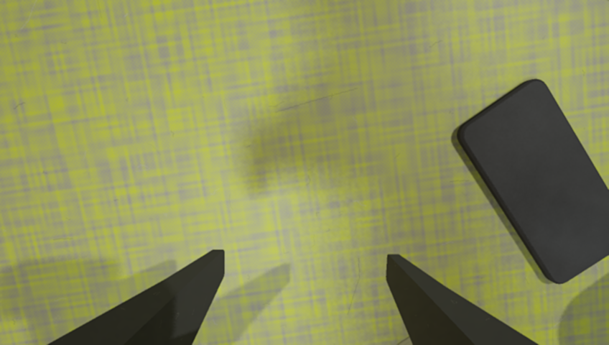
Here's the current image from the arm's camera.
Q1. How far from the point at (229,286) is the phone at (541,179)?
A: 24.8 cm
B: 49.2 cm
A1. A

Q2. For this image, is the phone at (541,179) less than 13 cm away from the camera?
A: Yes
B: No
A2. B

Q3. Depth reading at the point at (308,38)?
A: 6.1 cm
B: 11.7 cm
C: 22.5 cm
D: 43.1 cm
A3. C

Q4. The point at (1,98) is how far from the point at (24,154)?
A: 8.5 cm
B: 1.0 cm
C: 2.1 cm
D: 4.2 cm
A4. D

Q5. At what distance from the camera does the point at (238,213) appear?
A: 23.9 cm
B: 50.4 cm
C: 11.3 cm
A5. A

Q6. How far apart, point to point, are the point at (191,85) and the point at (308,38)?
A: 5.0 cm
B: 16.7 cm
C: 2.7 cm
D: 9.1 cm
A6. D

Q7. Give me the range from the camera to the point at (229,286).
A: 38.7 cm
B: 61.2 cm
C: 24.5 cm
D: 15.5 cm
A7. C

